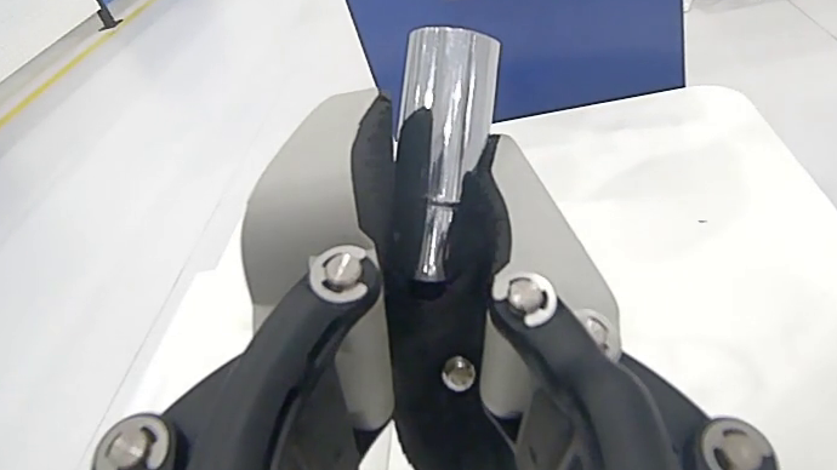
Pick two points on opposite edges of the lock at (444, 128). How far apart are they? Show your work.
Actual span ≈ 5.2 cm
Edges: (428, 281), (456, 29)
Span in pixels = √((456 − 428)² + (281 − 29)²) = 254 px
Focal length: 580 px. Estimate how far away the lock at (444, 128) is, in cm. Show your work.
Distance from the camera = focal length × actual span ÷ span in pixels = 580 × 5.2 ÷ 254 = 11.9 cm
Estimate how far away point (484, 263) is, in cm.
10.7
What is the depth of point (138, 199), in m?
1.998
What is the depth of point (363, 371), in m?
0.088
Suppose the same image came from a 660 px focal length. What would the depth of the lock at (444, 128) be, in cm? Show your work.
Distance from the camera = focal length × actual span ÷ span in pixels = 660 × 5.2 ÷ 254 = 13.5 cm
